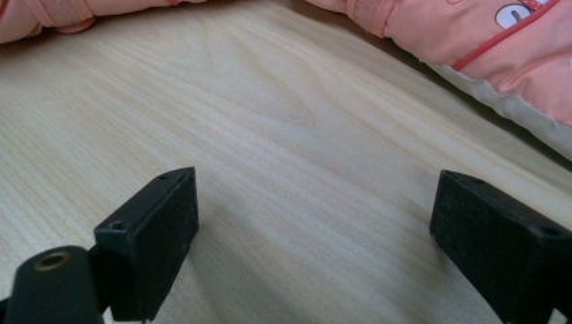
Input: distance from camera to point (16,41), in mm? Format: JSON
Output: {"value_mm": 150}
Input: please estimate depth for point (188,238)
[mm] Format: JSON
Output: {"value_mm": 85}
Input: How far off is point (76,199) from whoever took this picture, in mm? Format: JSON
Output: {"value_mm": 108}
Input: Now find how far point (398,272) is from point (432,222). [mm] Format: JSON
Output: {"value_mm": 21}
